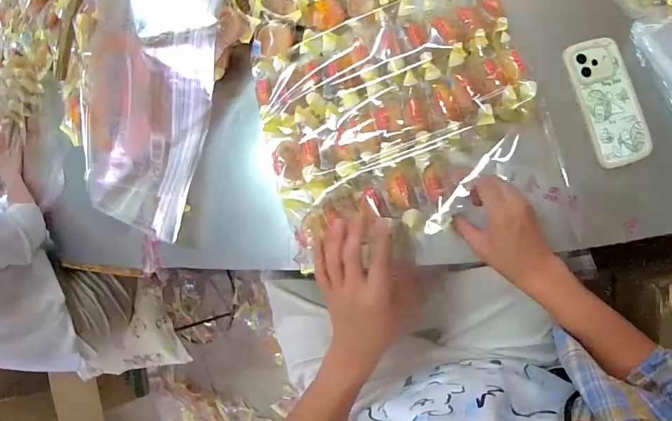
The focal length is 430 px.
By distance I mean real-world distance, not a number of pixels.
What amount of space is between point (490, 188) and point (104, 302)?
0.777m

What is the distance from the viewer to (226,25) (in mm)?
548

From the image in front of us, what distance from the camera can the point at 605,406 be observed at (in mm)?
248

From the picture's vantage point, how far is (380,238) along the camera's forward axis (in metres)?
0.460

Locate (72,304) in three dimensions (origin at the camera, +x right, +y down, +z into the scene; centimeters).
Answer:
(-55.3, 21.4, 75.6)

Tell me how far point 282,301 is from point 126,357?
554mm

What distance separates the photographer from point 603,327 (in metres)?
0.378

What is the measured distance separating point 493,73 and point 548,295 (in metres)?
0.262

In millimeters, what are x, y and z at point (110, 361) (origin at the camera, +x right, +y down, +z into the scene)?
(-551, 378, 887)

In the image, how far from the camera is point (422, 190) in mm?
480

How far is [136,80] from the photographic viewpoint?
582 mm

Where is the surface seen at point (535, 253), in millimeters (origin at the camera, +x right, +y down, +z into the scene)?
(213, 53, 431)

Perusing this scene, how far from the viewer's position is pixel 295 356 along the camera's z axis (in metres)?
0.650

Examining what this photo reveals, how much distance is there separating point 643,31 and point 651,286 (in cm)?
61.7

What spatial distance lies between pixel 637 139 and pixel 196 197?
639 millimetres

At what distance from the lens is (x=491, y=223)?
44.2 cm

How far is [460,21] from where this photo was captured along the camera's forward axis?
46.3 cm
